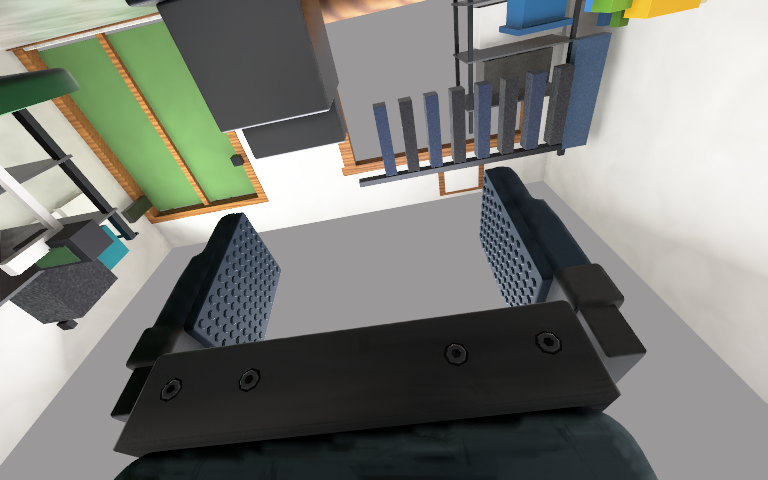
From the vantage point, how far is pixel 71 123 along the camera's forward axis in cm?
306.4

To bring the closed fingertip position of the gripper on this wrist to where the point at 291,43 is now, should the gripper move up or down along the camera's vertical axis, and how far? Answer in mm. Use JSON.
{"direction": "up", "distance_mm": 98}

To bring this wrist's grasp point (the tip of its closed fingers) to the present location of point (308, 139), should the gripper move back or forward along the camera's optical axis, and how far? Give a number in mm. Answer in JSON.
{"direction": "forward", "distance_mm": 89}

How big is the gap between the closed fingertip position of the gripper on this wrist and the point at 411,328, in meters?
0.071

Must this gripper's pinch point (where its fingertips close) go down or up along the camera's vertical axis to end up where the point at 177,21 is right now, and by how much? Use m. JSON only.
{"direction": "up", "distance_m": 0.104}

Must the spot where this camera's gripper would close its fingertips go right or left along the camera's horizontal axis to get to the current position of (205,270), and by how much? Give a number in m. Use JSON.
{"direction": "left", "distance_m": 0.052}

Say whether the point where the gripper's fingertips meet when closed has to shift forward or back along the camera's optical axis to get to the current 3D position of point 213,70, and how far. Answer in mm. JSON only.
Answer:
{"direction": "forward", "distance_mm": 35}

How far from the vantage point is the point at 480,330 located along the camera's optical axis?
0.063 meters

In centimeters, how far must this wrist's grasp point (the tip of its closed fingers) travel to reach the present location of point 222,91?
12.4

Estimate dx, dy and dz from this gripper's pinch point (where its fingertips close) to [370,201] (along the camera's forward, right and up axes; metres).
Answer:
(3.672, -0.163, 0.476)

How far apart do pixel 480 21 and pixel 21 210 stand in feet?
13.111

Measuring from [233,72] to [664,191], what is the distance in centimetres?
274.5

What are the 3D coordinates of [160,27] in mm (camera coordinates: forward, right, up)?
(2719, -2000, 1902)

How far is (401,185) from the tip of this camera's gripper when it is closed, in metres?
3.621

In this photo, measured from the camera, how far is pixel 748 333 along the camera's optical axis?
168.0 cm

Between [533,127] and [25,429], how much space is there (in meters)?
4.623

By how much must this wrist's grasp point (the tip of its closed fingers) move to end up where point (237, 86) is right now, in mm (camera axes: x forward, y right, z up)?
(41, -77, 81)

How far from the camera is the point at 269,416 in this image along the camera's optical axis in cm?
5.8

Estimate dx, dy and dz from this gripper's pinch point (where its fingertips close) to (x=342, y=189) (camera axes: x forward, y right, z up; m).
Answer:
(3.551, -0.497, 0.606)

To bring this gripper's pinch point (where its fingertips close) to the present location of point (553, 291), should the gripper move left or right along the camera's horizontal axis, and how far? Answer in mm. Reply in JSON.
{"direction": "right", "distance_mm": 50}
